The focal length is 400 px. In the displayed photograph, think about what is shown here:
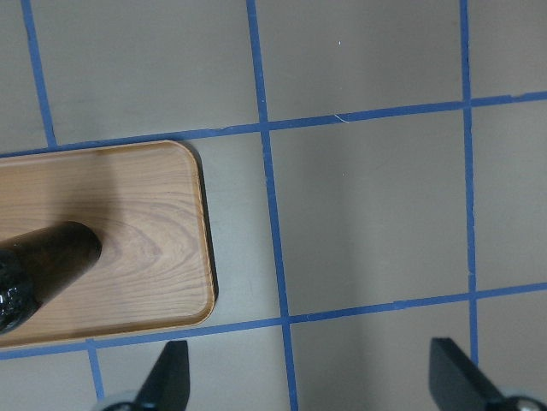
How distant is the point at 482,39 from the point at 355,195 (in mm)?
233

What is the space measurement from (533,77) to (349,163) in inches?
9.56

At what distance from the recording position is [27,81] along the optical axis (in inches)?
17.41

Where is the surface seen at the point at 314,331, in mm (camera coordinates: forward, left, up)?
(505, -49, -159)

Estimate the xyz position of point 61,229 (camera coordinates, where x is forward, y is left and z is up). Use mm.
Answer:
(425, 230, -25)

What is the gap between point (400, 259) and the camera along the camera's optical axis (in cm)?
49.7

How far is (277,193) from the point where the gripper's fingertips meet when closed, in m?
0.325

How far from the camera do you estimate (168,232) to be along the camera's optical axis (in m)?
0.475

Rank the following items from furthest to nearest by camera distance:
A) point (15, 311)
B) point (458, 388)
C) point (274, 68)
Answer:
point (274, 68)
point (15, 311)
point (458, 388)

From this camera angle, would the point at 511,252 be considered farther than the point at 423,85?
Yes

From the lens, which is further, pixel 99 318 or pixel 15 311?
pixel 99 318

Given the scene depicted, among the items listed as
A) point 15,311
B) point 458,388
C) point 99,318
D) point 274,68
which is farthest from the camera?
point 99,318

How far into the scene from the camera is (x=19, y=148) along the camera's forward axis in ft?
1.485

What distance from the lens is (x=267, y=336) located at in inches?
19.79

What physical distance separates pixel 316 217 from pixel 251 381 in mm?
228

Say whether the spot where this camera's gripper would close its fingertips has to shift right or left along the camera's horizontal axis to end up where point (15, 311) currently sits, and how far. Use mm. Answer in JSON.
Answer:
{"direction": "left", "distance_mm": 217}

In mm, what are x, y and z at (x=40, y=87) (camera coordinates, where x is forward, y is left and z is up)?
(444, 264, 134)

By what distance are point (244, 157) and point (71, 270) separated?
218mm

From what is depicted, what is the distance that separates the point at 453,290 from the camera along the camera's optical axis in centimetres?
50.7

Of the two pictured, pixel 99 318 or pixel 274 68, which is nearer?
pixel 274 68

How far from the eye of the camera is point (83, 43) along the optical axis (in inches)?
17.31

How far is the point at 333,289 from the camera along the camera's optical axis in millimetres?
498

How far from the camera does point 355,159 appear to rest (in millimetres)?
475

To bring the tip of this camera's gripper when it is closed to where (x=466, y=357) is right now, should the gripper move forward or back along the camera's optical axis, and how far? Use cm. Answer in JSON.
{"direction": "back", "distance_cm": 3.1}

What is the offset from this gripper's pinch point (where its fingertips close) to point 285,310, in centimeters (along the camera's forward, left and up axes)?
(33.9, 0.0, -7.2)

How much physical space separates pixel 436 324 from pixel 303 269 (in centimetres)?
18.9

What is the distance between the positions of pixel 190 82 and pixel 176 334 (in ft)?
1.001
